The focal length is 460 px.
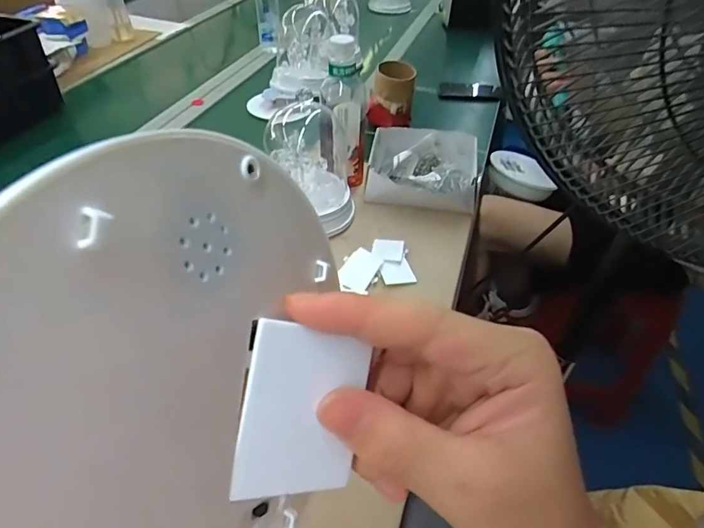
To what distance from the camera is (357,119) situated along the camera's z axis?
2.497 ft

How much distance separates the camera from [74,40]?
1.23 metres

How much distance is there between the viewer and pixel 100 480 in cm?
10.3

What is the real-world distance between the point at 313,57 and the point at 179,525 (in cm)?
114.5

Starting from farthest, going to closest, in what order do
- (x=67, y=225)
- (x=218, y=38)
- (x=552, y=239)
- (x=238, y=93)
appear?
(x=218, y=38) → (x=238, y=93) → (x=552, y=239) → (x=67, y=225)

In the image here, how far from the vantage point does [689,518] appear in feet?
2.11

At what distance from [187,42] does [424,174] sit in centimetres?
176.0

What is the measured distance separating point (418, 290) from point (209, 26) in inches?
79.27

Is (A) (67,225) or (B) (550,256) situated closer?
(A) (67,225)

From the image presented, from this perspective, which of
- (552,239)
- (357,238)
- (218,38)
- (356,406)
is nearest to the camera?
(356,406)

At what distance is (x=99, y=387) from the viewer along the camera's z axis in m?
0.10

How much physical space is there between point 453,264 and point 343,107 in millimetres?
307

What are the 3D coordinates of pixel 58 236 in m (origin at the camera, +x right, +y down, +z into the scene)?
(-0.056, -0.005, 0.088)

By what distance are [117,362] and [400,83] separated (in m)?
0.95

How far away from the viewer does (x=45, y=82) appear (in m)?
1.02

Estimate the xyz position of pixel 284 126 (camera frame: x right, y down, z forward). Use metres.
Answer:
(-0.097, -0.200, 0.665)

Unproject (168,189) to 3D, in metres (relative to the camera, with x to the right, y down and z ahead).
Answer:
(-0.042, -0.017, 0.107)

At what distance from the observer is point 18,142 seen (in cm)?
97.6

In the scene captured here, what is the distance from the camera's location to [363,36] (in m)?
1.86

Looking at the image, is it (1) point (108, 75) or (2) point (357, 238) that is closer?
(2) point (357, 238)

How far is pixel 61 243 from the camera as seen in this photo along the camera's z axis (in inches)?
3.48

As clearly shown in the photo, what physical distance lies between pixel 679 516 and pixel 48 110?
55.05 inches

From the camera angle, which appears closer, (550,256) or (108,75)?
(550,256)
